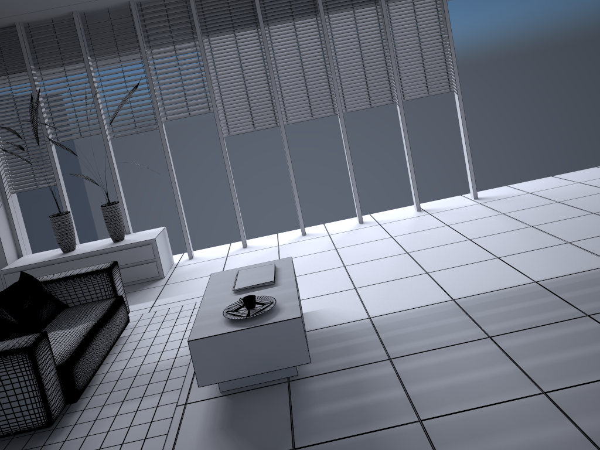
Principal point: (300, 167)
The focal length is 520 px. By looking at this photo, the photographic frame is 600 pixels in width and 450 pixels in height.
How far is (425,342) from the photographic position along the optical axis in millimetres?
3123

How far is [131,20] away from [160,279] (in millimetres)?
2951

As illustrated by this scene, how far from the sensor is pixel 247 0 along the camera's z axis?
600cm

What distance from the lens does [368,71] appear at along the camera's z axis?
20.3 ft

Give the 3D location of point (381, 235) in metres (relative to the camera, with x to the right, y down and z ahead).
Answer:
(0.88, 0.73, 5.57)

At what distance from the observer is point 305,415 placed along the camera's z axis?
8.64 feet

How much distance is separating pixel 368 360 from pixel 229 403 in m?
0.83

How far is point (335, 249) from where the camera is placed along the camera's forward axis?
17.6 ft

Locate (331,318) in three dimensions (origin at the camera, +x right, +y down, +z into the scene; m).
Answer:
(0.23, 1.09, 3.73)

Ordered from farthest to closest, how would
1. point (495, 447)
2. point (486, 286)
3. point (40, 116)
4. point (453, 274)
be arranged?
1. point (40, 116)
2. point (453, 274)
3. point (486, 286)
4. point (495, 447)

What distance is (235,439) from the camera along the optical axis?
2551mm

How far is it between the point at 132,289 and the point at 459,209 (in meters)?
3.73

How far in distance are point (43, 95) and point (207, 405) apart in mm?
4500

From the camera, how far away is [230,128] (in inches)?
242

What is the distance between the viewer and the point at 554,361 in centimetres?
267

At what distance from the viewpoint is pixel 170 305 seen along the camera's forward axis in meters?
4.68

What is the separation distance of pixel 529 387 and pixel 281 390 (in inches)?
51.1

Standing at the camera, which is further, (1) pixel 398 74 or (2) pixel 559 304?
(1) pixel 398 74

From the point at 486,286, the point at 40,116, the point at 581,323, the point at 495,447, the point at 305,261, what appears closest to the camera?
the point at 495,447

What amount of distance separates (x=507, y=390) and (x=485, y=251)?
206 centimetres

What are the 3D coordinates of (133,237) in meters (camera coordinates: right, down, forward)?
(-1.88, 0.79, 5.82)

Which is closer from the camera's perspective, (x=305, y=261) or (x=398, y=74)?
(x=305, y=261)
